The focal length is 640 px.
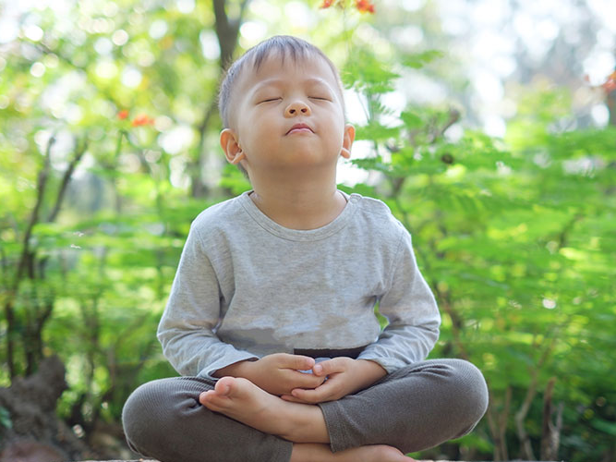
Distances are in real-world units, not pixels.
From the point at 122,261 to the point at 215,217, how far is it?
6.59ft

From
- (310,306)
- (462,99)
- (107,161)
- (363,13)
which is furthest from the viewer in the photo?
(462,99)

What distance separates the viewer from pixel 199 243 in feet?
6.70

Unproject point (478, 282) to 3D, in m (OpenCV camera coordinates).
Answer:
(0.82, 0.25, 3.06)

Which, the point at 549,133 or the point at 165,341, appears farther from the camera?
the point at 549,133

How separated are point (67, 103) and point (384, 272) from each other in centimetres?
507

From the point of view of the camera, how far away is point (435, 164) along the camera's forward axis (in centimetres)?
278

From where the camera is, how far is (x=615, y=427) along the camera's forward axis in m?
3.44

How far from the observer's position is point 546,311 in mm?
3006

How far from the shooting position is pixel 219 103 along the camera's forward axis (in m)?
2.31

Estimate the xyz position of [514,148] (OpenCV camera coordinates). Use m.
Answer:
(1.33, -0.53, 4.10)

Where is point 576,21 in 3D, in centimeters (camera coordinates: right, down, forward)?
(712, -554, 1690)

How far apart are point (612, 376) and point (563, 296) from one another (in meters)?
0.94

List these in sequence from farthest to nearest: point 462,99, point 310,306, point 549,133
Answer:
1. point 462,99
2. point 549,133
3. point 310,306

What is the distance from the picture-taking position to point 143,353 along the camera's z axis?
3981mm

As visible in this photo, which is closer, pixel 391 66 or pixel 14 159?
pixel 391 66

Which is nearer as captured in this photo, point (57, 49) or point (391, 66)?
point (391, 66)

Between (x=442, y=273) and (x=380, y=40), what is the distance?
8652mm

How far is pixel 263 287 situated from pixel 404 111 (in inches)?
46.3

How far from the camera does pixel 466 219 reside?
4509mm

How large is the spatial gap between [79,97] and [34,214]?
10.1ft

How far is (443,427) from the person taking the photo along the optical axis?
6.13 feet

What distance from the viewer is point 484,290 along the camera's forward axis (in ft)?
10.1
